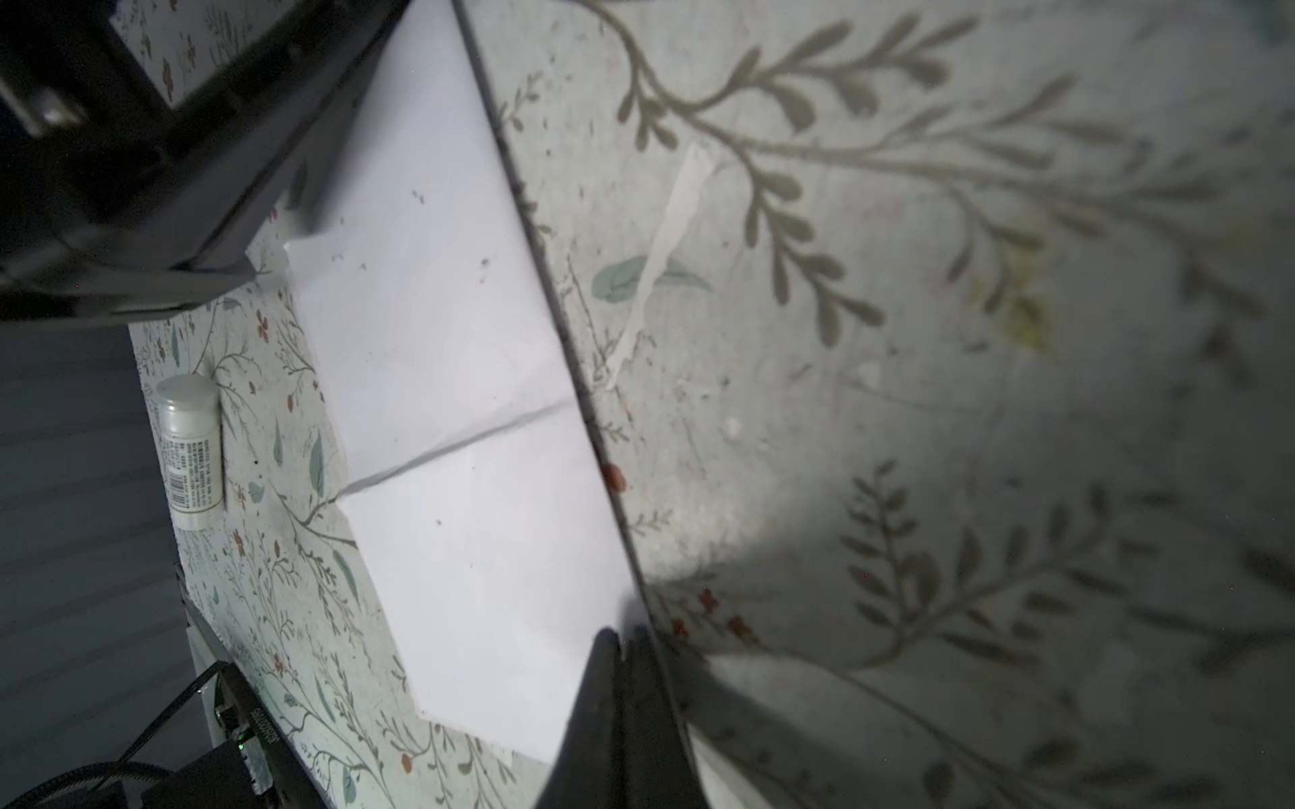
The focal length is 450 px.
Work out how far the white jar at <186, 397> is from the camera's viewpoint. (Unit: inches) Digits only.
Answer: 9.9
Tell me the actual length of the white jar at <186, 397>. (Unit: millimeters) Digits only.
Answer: 96
